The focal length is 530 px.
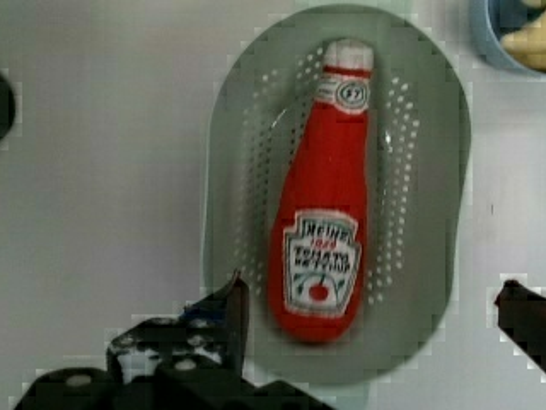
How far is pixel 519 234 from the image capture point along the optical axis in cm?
40.6

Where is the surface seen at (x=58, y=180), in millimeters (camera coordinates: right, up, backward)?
(-167, 19, -412)

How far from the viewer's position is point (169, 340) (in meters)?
0.11

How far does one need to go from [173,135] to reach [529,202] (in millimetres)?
281

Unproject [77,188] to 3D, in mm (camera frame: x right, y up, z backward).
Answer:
(-153, 13, -412)

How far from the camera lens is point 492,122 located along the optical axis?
414mm

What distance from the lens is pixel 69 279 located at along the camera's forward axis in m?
0.41

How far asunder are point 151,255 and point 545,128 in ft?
1.05

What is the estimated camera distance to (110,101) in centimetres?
41.4

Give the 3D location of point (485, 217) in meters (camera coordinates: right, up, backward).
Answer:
(0.164, -0.010, -0.408)

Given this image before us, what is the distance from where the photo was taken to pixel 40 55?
1.364 ft

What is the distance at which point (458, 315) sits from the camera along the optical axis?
402 mm

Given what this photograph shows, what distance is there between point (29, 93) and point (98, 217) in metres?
0.11

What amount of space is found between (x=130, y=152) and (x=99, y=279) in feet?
0.33

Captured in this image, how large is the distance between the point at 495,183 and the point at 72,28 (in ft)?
1.16

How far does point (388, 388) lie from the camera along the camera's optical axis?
0.40 meters

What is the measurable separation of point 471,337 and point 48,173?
0.35m

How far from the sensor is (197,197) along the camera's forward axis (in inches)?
16.17
